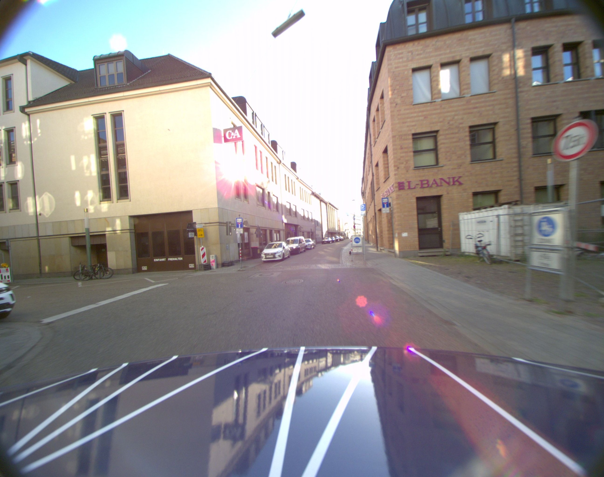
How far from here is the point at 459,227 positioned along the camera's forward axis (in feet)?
39.4

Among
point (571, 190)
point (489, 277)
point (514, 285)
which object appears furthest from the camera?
point (571, 190)

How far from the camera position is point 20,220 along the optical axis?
627 inches

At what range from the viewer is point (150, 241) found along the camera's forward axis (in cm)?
1505

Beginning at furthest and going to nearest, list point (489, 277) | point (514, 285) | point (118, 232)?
point (118, 232) → point (489, 277) → point (514, 285)

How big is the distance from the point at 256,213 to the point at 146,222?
8.51m

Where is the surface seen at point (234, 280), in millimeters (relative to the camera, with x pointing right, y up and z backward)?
(-3070, -1747, -9481)

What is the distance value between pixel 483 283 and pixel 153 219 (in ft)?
60.7

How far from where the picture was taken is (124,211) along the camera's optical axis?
583 inches

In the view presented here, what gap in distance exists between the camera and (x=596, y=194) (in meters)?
11.1

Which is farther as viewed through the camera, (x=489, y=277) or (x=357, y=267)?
(x=357, y=267)

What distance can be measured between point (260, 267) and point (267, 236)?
8.68 metres

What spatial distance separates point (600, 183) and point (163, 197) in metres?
25.2

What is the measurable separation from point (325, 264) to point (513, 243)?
8.74m

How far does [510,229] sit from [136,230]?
2147 centimetres

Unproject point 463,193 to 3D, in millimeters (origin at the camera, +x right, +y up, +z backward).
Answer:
(9034, 2677, -11951)

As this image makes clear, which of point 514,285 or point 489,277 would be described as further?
point 489,277

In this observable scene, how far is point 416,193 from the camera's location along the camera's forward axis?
1234 centimetres

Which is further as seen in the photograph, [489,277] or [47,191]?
[47,191]

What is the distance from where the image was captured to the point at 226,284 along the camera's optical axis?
8673 mm

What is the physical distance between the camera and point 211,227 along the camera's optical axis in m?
14.0

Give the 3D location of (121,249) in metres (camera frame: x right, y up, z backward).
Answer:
(-12.77, -0.61, -14.92)

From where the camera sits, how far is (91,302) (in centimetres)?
752
